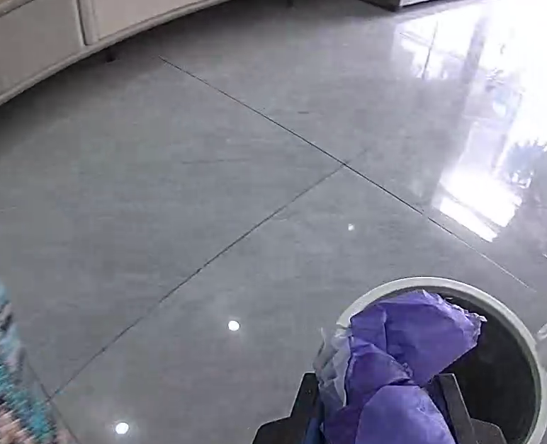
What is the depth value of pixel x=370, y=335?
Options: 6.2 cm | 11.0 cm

11.0 cm

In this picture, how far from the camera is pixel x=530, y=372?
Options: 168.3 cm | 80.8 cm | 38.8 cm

38.8 cm

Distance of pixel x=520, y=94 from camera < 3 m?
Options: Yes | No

Yes

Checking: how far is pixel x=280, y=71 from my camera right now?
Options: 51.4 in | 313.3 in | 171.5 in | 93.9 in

51.4 in

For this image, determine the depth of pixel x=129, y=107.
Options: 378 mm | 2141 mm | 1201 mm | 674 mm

1201 mm

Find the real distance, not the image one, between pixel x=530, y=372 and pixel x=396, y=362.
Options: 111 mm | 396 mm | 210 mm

396 mm

